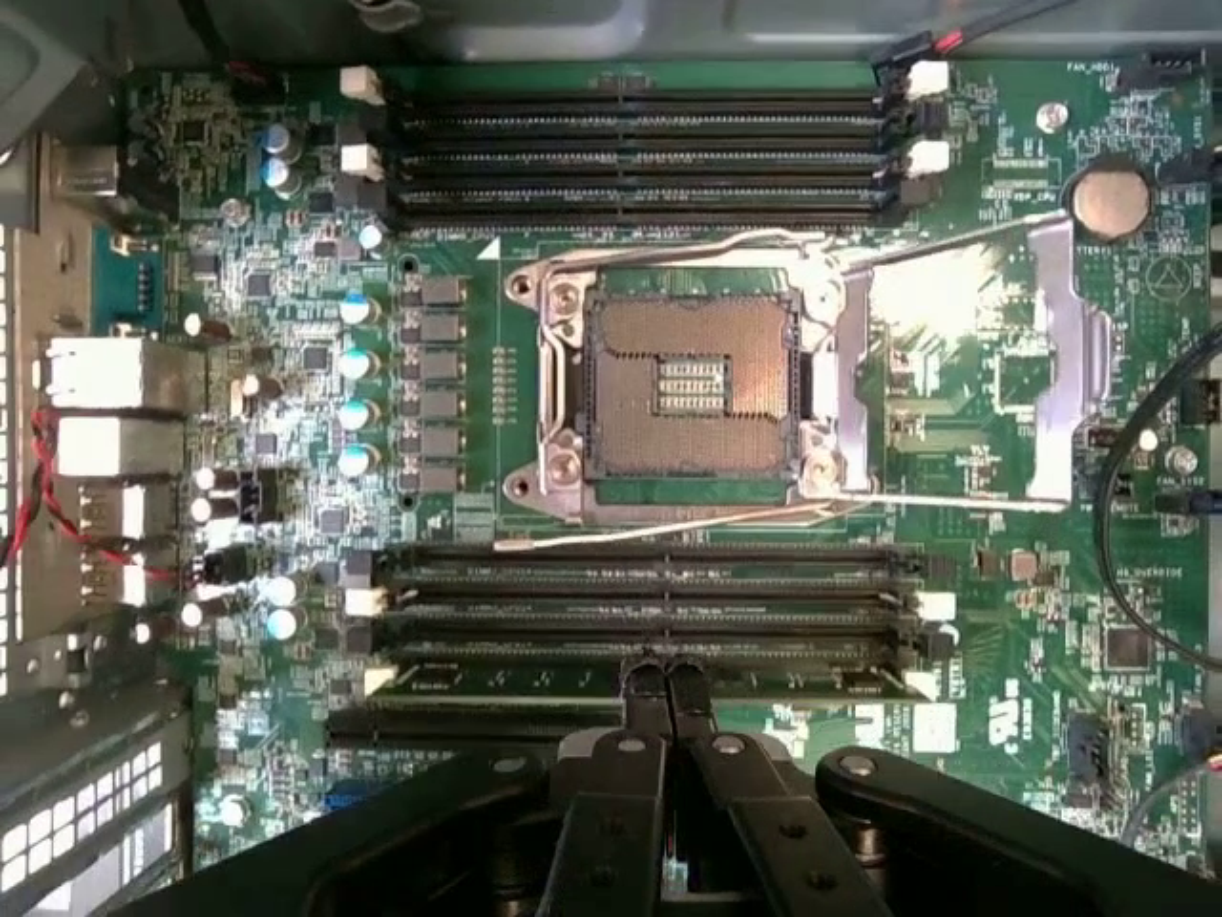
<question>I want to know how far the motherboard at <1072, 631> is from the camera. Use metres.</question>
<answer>Roughly 0.206 m</answer>
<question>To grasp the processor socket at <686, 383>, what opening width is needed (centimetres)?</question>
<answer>Roughly 5.7 cm</answer>
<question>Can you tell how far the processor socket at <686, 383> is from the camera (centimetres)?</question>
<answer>Roughly 20.8 cm</answer>
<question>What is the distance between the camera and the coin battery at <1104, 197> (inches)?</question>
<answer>Roughly 7.9 in</answer>
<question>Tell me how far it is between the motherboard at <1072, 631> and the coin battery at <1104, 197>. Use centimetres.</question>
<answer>Roughly 11.8 cm</answer>
